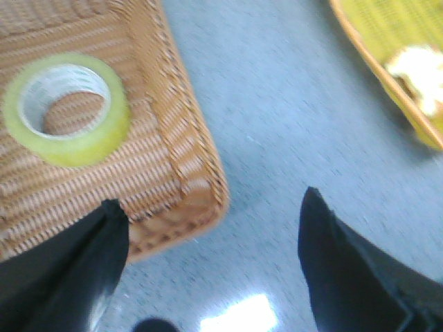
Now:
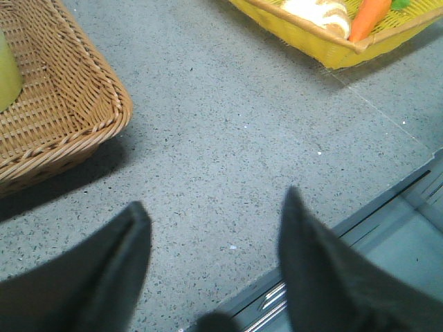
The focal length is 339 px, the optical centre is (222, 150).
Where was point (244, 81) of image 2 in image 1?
[331, 137]
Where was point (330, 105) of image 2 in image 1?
[410, 182]
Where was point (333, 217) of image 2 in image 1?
hidden
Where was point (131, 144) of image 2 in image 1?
hidden
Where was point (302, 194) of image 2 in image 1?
hidden
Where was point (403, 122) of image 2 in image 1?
out of view
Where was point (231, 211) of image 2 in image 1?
[291, 284]
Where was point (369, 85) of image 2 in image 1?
out of view
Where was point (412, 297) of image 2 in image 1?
on the gripper
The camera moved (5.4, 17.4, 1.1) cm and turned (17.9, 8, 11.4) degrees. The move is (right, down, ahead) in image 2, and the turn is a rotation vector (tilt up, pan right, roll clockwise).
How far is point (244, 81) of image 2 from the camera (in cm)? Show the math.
Same point in image 1: (331, 137)
Lens distortion: small
Corrected for the turn = (331, 137) rotated by (-17.9, -8, -11.4) degrees = (289, 226)
Disparity in y = 226 - 81 = 145 px
Pixels from centre = 226 - 150 = 76 px
Depth = (focal length * move down - pixels from centre * move ahead) / disparity = (339 * 17.4 - 76 * 1.1) / 145 = (5898.6 - 83.6) / 145 = 5815 / 145 = 40.1 cm
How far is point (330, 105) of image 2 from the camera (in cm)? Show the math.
Same point in image 1: (410, 182)
Lens distortion: small
Corrected for the turn = (410, 182) rotated by (-17.9, -8, -11.4) degrees = (375, 255)
Disparity in y = 255 - 105 = 150 px
Pixels from centre = 255 - 150 = 105 px
Depth = (focal length * move down - pixels from centre * move ahead) / disparity = (339 * 17.4 - 105 * 1.1) / 150 = (5898.6 - 115.5) / 150 = 5783.1 / 150 = 38.6 cm
